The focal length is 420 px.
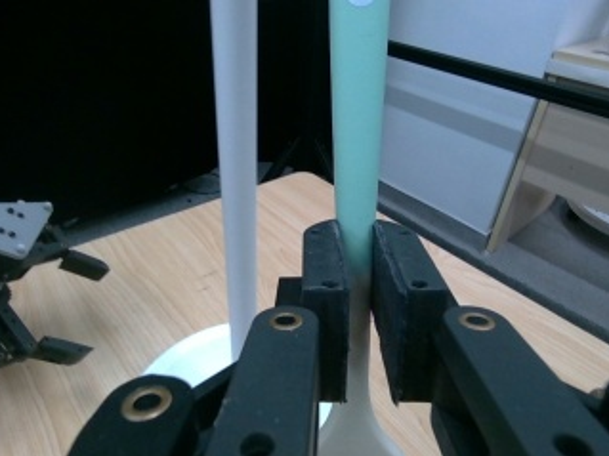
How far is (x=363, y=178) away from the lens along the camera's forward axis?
0.297 ft

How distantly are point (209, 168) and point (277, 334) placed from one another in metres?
1.871

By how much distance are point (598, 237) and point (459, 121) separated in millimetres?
885

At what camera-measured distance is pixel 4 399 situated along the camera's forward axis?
1.197 ft

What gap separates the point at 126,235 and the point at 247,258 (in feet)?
1.251

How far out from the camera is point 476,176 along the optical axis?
156.7 cm

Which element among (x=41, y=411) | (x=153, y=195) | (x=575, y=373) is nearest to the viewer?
(x=41, y=411)

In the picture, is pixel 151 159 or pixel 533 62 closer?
pixel 533 62

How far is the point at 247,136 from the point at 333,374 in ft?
0.475

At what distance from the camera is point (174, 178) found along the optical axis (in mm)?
1775

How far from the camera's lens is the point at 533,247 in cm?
170.5

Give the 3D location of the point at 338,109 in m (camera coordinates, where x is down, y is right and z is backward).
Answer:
(-0.024, 0.007, -0.085)

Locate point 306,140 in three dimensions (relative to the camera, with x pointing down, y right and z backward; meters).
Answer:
(-0.360, 0.010, -1.704)

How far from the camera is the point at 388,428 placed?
356 millimetres

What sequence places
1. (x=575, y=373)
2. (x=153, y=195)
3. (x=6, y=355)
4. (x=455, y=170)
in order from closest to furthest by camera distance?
(x=6, y=355), (x=575, y=373), (x=455, y=170), (x=153, y=195)

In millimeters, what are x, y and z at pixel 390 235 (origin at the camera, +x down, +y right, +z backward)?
(2, 20, -95)

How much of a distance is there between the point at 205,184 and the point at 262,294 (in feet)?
5.140

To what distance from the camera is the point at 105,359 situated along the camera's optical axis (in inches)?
15.86

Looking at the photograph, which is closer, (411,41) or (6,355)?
(6,355)

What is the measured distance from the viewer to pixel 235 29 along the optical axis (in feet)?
0.571

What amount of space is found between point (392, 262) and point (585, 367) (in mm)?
455

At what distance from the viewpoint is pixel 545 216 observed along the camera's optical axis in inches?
75.26

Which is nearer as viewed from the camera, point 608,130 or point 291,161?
point 608,130
